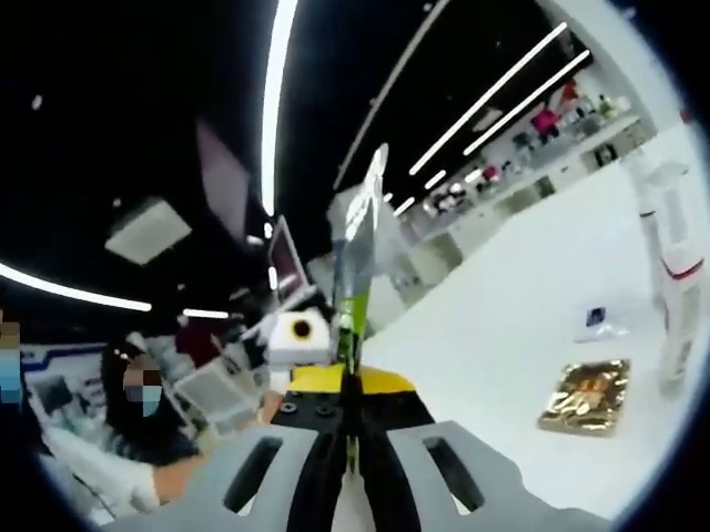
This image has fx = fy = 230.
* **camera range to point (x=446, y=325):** 14.8 inches
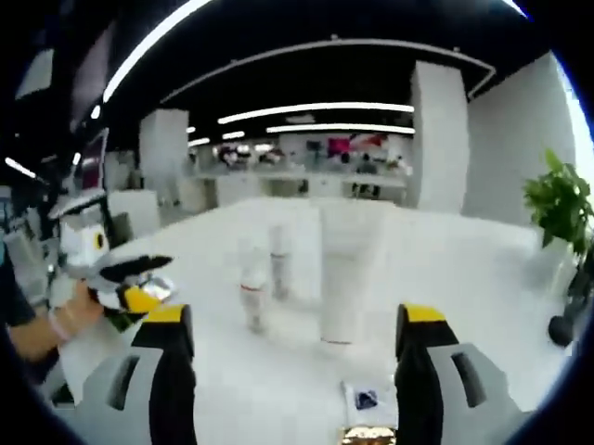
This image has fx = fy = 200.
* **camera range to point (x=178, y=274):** 14.6 inches
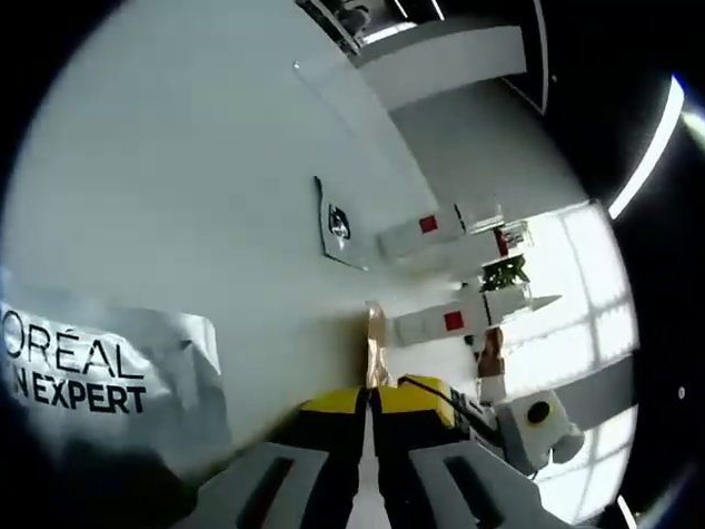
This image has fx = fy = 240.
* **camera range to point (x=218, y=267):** 4.2 inches
